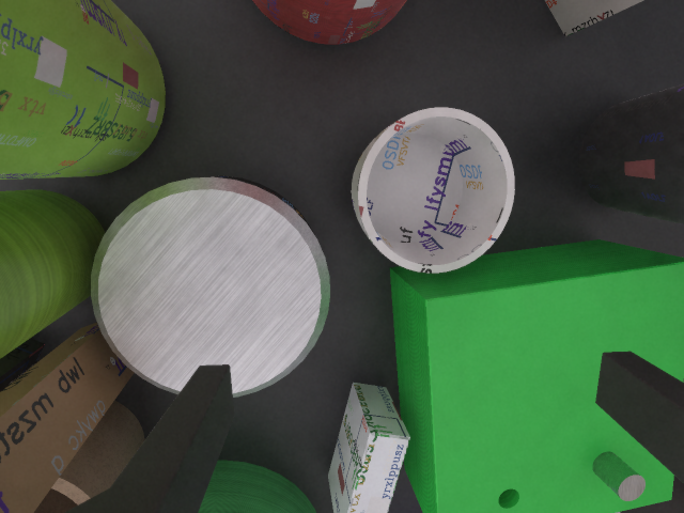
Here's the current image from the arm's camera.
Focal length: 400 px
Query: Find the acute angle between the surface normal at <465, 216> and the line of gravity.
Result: Around 82°.
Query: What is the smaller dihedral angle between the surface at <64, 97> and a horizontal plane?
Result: Around 90°.
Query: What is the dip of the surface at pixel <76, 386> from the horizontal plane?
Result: Around 90°.
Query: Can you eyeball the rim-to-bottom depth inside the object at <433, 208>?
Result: Around 31 mm.
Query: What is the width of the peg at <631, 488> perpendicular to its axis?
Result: Around 12 mm.
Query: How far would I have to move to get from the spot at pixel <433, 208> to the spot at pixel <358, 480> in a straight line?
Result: Around 118 mm.
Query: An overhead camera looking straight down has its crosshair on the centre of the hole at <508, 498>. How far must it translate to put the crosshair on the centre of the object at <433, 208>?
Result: Around 128 mm.
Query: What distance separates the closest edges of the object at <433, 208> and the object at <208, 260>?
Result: Around 17 mm.
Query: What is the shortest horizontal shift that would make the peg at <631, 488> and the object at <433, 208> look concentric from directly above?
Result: Around 135 mm.
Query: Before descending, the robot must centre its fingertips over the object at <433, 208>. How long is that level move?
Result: Around 51 mm.
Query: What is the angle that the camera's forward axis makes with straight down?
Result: Around 15°.
